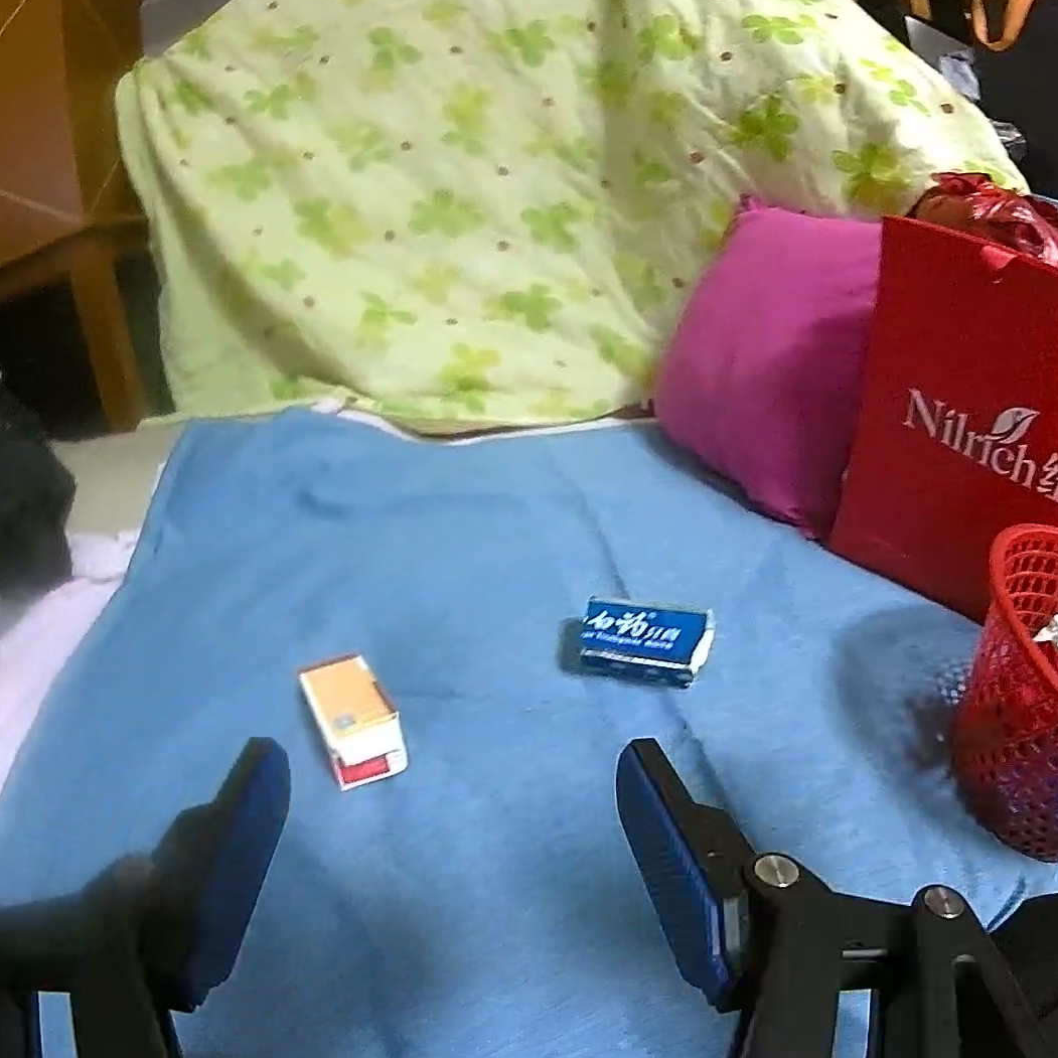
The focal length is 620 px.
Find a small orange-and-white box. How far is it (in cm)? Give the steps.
Pixel: (352, 721)
Edges: (319, 733), (393, 705)
Size in the image = √((393 − 319)² + (733 − 705)²) = 79 px
True size ≈ 4.9 cm
Distance = focal length × true size ÷ size in the image = 620 × 4.9 ÷ 79 = 38.5 cm
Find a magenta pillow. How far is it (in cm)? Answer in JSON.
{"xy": [763, 373], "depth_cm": 55.3}
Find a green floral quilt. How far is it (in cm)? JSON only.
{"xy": [501, 152], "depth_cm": 88.9}
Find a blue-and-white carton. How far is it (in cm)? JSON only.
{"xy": [637, 640], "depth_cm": 40.5}
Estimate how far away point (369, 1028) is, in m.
0.25
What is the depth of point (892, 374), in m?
0.39
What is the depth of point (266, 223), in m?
0.91
